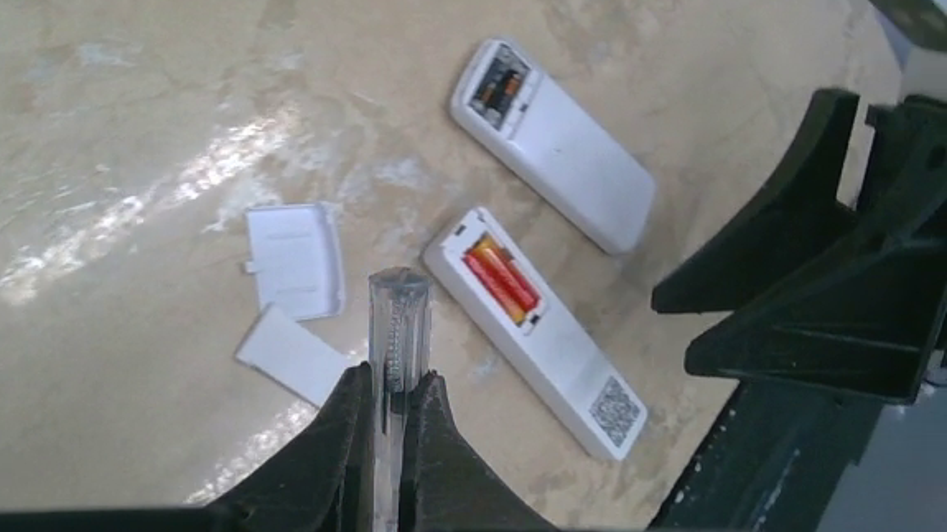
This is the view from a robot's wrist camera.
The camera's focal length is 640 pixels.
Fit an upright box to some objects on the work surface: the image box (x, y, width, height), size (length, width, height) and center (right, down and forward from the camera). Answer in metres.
1. white remote control: [423, 208, 224, 252], [0.148, 0.039, 0.019], [0.031, 0.038, 0.322] m

